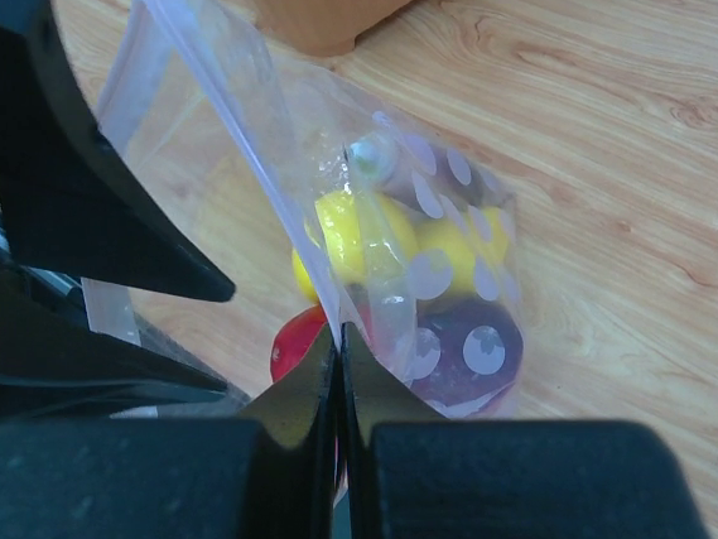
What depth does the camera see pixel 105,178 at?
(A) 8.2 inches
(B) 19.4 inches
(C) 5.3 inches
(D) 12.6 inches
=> C
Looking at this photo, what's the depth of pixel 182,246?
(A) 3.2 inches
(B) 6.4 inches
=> B
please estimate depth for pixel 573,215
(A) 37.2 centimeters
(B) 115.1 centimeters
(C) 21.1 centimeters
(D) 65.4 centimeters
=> A
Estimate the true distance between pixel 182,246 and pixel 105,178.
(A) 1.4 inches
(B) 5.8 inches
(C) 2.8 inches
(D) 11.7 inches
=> A
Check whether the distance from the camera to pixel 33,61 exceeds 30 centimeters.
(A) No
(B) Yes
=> A
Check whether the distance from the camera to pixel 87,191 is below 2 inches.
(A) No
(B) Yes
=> A
